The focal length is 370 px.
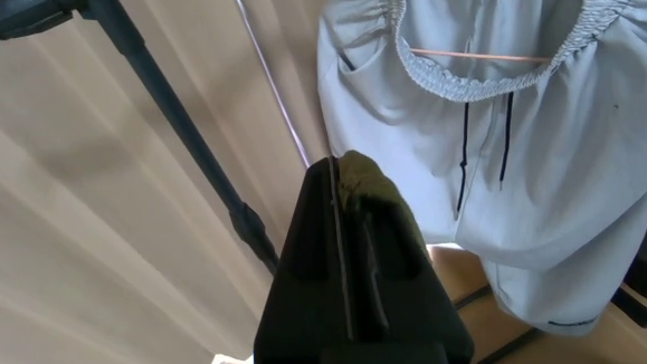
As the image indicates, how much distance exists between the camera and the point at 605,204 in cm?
41.5

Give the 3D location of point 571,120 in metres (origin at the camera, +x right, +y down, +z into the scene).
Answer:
(0.267, -0.067, 0.398)

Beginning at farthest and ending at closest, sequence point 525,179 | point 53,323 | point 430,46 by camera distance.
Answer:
point 53,323, point 525,179, point 430,46

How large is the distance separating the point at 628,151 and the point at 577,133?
50 mm

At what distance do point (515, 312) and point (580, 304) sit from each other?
0.459 feet

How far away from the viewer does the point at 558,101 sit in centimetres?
39.9

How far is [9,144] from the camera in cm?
46.8

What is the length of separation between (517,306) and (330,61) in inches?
24.72

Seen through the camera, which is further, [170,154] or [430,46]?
[170,154]

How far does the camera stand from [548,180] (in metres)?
0.461

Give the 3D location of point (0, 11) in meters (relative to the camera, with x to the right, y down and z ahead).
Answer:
(-0.230, -0.121, 0.251)

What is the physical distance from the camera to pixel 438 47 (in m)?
0.366

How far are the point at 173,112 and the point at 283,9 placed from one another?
245mm

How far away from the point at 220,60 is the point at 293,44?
10.5 cm

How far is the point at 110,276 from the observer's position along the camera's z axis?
0.672 m

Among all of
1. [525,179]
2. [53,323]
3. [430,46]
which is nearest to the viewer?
[430,46]

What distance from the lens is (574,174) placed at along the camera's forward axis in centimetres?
42.8

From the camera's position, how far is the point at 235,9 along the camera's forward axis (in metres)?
0.467

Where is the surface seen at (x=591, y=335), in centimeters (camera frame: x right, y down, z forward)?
(68.3, 39.2, 93.6)

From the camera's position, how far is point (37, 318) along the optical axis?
0.653 m

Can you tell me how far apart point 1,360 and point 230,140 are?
0.631 m

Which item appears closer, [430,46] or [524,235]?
[430,46]
